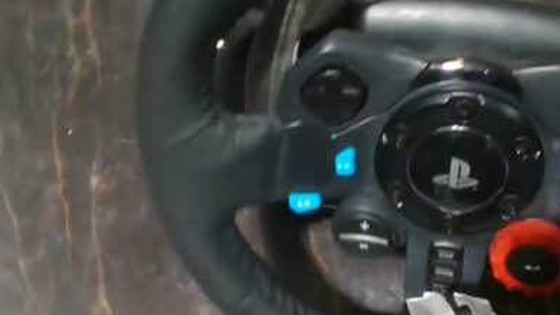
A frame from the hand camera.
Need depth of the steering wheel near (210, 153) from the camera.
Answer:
Its depth is about 28.0 centimeters.
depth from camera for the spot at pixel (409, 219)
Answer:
Looks like 28.7 centimeters.
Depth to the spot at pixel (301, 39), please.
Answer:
About 30.7 centimeters from the camera.
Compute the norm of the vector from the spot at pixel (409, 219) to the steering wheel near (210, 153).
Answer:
Close to 9.2 centimeters.
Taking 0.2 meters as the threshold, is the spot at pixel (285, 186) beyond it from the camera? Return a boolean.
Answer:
True
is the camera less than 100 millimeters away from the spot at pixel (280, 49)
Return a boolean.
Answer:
False
